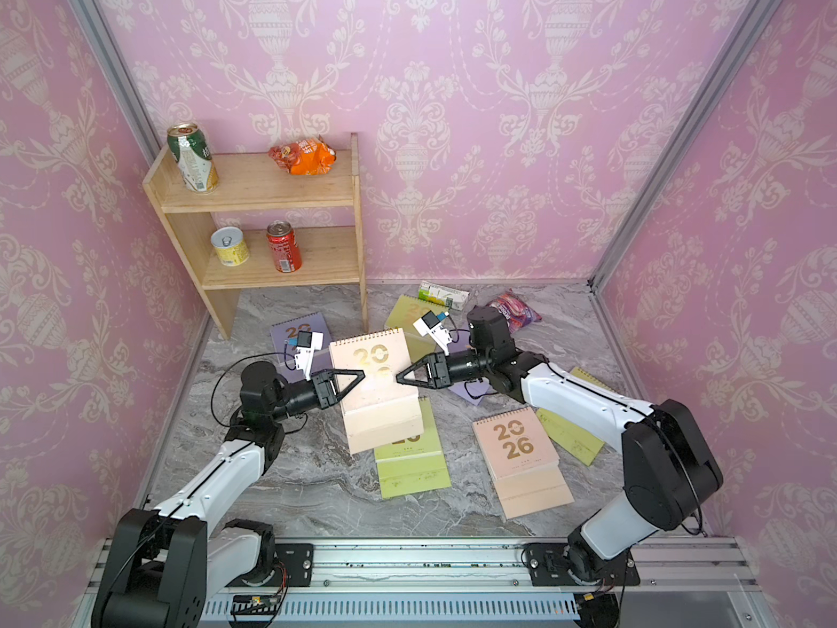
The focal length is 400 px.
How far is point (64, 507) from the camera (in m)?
0.69
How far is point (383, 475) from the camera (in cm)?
86.2
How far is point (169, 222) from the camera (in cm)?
79.4
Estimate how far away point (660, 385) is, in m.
0.99
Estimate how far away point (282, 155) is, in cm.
79.7
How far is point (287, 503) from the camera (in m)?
0.83
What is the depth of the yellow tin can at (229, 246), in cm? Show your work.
Endpoints: (229, 226), (229, 266)
Real size ≈ 9.9 cm
Apparent size = 266 − 226 = 40 px
Depth = focal length × real size / apparent size = 400 × 9.9 / 40 = 99.0 cm
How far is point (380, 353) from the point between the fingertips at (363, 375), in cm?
5.4
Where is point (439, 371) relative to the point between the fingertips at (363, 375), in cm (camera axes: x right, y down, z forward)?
13.9, -1.4, -5.3
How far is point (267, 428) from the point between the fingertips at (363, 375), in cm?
20.1
